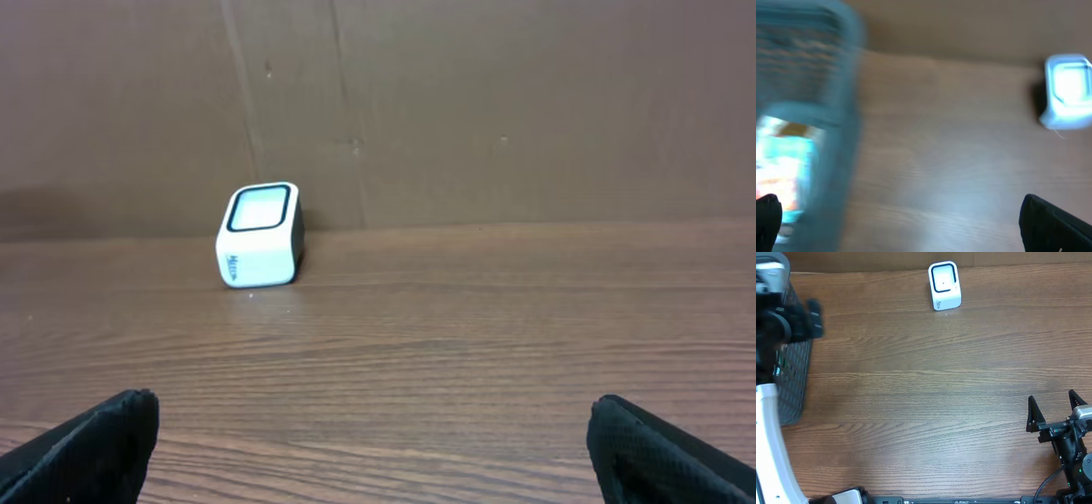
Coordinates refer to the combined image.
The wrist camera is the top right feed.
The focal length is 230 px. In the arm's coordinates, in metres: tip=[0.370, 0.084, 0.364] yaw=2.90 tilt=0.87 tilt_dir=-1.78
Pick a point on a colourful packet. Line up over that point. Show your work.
Colourful packet: at (777, 171)
Spot straight below the gripper: (901, 221)
Error right in the image: about -0.236 m
Error up in the image: about 0.083 m
Image right, in the arm's axes = (cos(yaw), sin(yaw)) = (cos(2.90), sin(2.90)) = (-0.971, 0.239)
Image up, in the arm's axes = (-sin(yaw), cos(yaw)) = (-0.239, -0.971)
Move = error right * image right + error up * image up = -0.236 * (-0.971, 0.239) + 0.083 * (-0.239, -0.971) = (0.209, -0.137) m
Target = tip + move = (0.370, 0.084) + (0.209, -0.137) = (0.579, -0.053) m
Length of the move = sqrt(0.209^2 + (-0.137)^2) = 0.250 m
Lined up to begin with (within 0.02 m)? 0.250 >= 0.02, so no
